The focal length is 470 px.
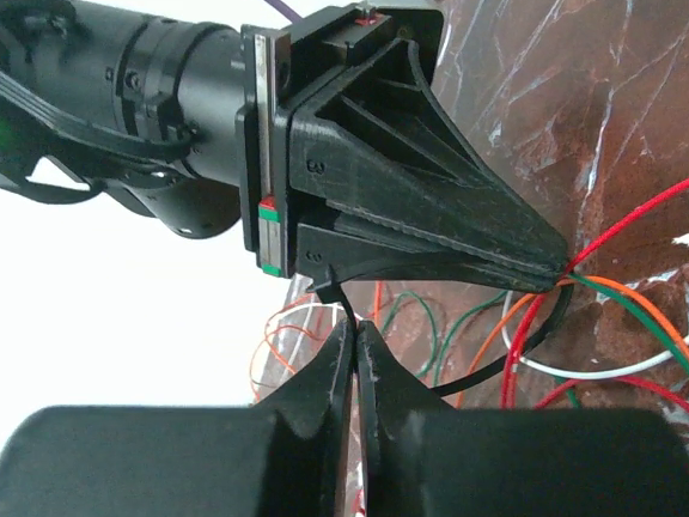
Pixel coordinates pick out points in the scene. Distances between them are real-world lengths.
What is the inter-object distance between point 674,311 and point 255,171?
0.126m

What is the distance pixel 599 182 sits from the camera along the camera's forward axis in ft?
0.544

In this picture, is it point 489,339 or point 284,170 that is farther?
point 489,339

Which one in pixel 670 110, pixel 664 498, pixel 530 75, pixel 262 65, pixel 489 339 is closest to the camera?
pixel 664 498

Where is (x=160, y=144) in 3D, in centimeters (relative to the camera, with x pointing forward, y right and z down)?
(15.6, -6.0, -3.8)

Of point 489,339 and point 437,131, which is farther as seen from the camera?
point 489,339

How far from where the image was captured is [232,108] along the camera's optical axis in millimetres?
155

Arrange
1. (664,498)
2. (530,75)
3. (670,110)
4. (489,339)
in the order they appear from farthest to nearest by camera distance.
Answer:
(530,75)
(489,339)
(670,110)
(664,498)

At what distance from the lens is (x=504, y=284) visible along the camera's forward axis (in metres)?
0.131

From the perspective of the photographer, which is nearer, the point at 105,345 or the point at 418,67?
the point at 418,67

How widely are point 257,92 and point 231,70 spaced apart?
0.109 feet

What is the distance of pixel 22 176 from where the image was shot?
8.01 inches

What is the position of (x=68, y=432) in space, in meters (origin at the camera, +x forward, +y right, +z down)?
(0.034, -0.020, 0.013)

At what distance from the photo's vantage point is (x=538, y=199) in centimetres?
19.5

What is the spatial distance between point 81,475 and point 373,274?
0.387ft

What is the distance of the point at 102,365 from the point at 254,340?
0.618 ft

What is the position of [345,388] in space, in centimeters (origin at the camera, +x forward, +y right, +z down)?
(9.3, 0.0, 2.6)

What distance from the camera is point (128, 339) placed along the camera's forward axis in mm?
589

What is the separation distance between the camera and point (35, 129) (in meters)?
0.200

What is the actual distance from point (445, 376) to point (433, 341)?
0.024 m

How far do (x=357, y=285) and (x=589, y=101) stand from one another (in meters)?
0.222

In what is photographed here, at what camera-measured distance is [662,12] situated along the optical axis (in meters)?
0.161

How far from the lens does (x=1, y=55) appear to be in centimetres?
17.9
